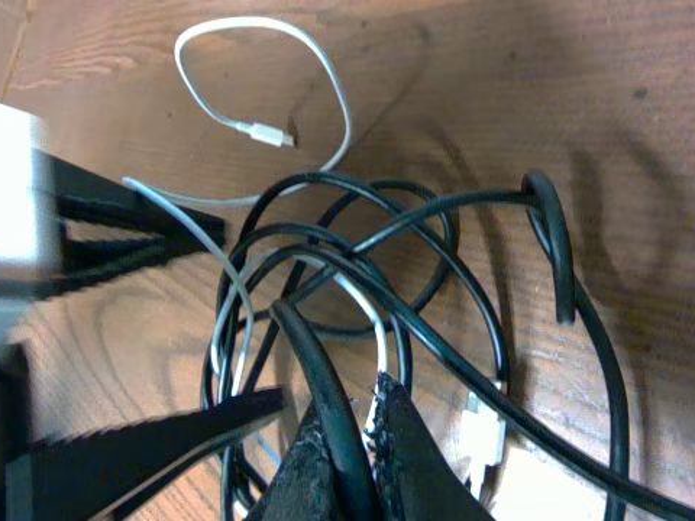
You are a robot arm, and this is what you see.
Along the camera's depth axis, how much farther is the point at (6, 96) than the point at (317, 49)? Answer in a sentence.
Relative to the camera, the point at (6, 96) is deeper than the point at (317, 49) by 0.49 m.
Of the point at (595, 295) and the point at (416, 437), which one is farther from the camera? Answer in a sentence.
Looking at the point at (416, 437) and the point at (595, 295), the one further back is the point at (595, 295).
So how far away from us is the point at (685, 265) in this picture? Answer in a sentence.
The z-distance from the camera to the point at (685, 265) is 0.14 m.
Estimate how far from the lens the point at (207, 142) is. Answer in a sentence.
In camera coordinates, the point at (207, 142) has a depth of 0.32 m.
